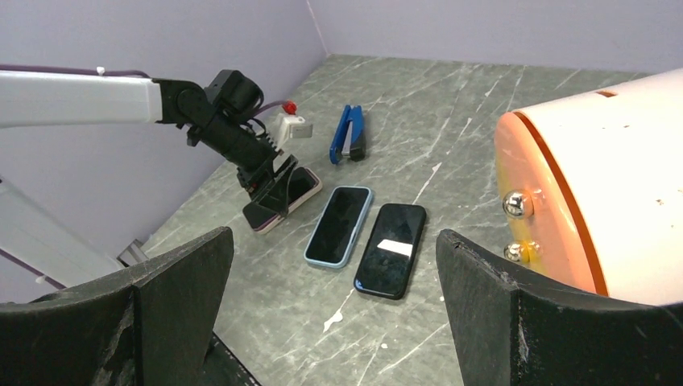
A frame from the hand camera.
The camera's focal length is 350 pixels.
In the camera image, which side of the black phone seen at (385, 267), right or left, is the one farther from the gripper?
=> Right
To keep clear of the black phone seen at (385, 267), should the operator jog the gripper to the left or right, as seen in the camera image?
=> Left
